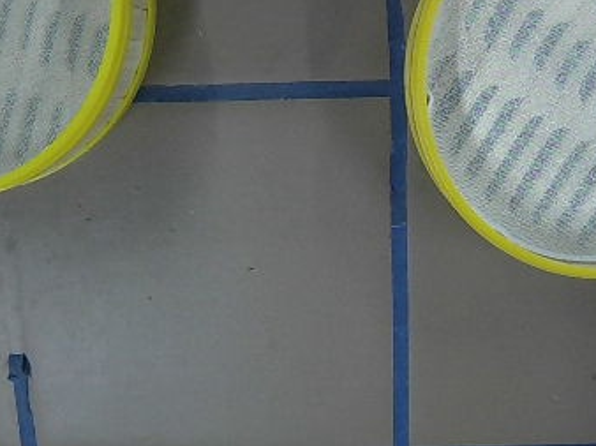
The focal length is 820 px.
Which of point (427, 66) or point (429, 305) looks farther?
point (429, 305)

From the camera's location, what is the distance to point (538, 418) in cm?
52.1

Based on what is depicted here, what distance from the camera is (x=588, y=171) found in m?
0.465

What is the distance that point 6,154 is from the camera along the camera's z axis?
0.489 m

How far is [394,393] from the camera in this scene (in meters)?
0.526

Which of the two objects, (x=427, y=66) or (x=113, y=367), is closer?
(x=427, y=66)

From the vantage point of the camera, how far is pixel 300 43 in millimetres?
492

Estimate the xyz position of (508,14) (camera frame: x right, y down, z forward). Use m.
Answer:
(0.118, -0.116, 0.454)

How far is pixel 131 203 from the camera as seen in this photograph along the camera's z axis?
51.7 cm

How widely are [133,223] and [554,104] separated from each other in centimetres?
26.4

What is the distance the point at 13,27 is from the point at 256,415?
0.903 ft

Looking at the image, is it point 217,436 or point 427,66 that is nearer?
point 427,66

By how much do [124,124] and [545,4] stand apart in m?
0.257

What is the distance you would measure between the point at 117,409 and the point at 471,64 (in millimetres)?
313

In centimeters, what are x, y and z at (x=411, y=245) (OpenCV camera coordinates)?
(7.1, 1.4, 50.8)

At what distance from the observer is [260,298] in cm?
52.2

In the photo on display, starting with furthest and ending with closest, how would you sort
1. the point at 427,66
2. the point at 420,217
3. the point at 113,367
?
the point at 113,367
the point at 420,217
the point at 427,66

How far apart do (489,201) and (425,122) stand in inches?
2.78

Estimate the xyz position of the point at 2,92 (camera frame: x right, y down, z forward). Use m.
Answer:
(-0.166, -0.074, 0.483)

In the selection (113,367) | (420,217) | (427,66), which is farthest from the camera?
(113,367)

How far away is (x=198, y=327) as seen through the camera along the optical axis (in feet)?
1.734

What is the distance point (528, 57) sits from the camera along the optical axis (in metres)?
0.458

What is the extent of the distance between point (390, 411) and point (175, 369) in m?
0.142
